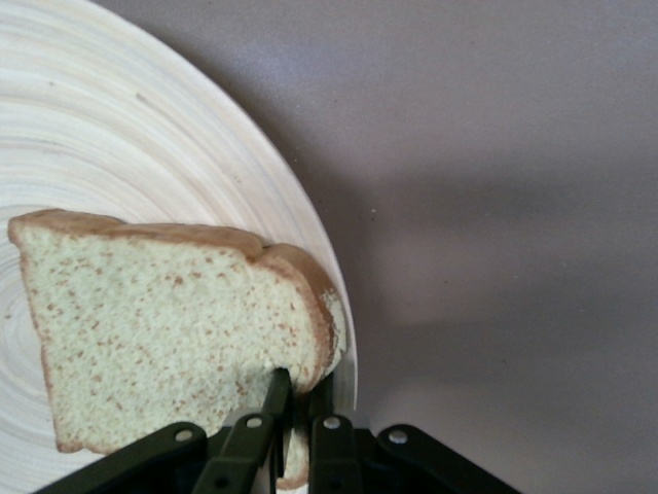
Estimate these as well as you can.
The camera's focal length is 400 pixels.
Say the depth of pixel [308, 277].
5.5 inches.

Is the gap between the camera and pixel [222, 55] smaller than 10 inches?
Yes.

Who is nearer to the camera, pixel [457, 430] or pixel [376, 112]?
Pixel [376, 112].

Any idea how far pixel [308, 277] is from pixel [457, 430]?
4.4 inches.

What's the camera's distance to pixel [558, 146]?
6.0 inches.

How far off is pixel [503, 45] from whoever took this picture?
5.7 inches.

need distance pixel [222, 55] to pixel [558, 146]
5.3 inches.

